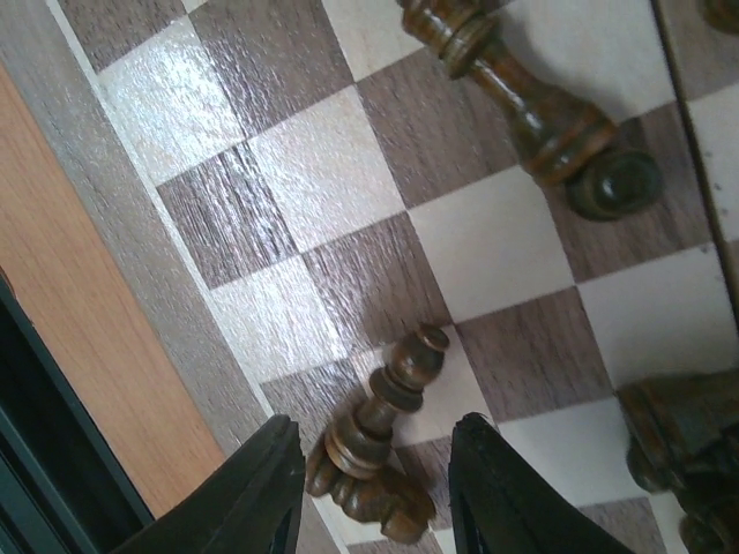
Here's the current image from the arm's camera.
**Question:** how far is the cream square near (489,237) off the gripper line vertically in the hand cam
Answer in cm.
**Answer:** 3.5 cm up.

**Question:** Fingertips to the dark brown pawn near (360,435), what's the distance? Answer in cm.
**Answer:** 2.1 cm.

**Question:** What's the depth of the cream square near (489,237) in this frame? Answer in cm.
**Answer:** 10.4 cm.

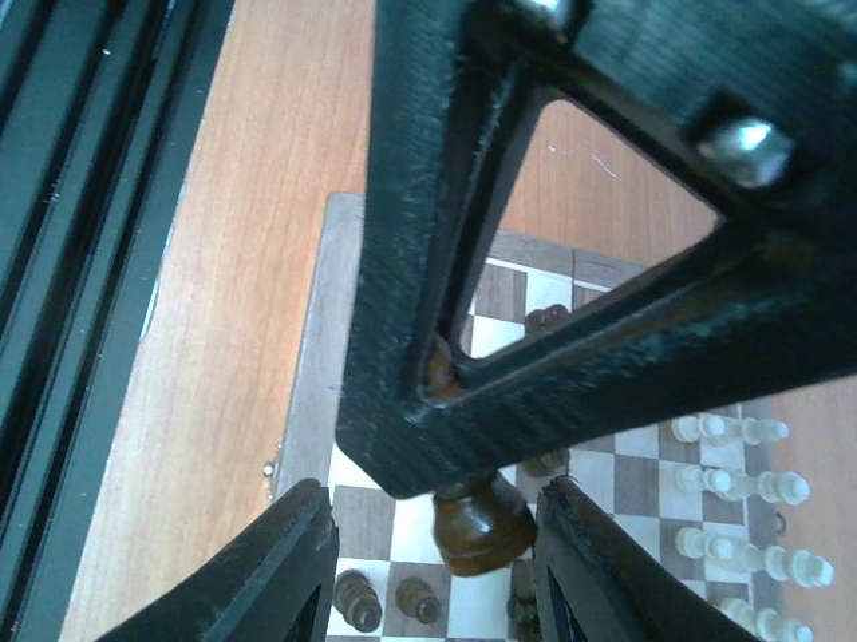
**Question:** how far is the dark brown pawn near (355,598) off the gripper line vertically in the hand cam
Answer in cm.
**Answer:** 10.9 cm down.

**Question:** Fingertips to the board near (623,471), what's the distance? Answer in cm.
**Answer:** 21.9 cm.

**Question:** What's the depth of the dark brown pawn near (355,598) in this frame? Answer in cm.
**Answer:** 19.7 cm.

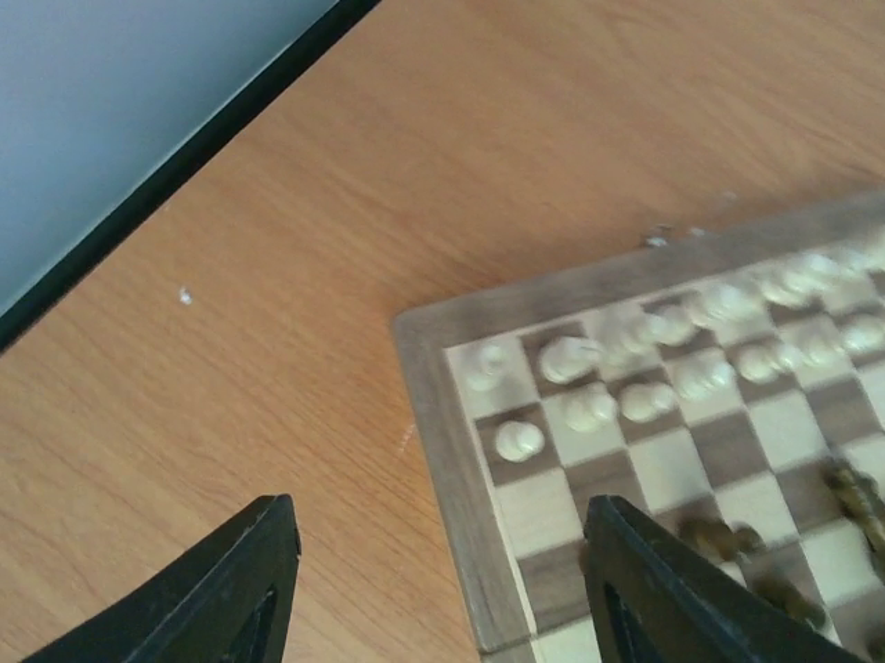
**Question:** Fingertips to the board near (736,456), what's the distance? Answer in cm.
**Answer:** 19.7 cm.

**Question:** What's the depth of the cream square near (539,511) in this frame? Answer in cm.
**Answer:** 22.5 cm.

